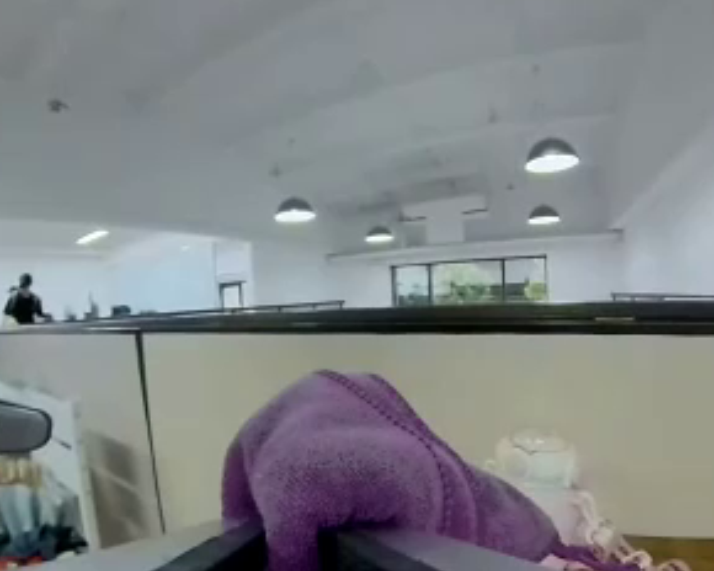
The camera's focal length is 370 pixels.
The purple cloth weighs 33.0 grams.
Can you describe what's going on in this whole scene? A gripper at the bottom of the view is holding a bunched-up purple cloth in front of a beige partition. Beyond the partition is a large white room with dome-shaped hanging lamps, a window and a person off to the left. A pale, rounded object sits to the right of the cloth.
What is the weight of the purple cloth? 33.0 grams
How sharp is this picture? It's rather soft and blurry, with little fine detail.
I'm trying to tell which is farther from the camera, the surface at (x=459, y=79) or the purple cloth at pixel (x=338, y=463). surface at (x=459, y=79)
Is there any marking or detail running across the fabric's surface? Yes, a darker seam-like line runs along it.
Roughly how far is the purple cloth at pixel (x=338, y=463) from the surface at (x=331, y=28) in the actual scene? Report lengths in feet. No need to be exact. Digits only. 12
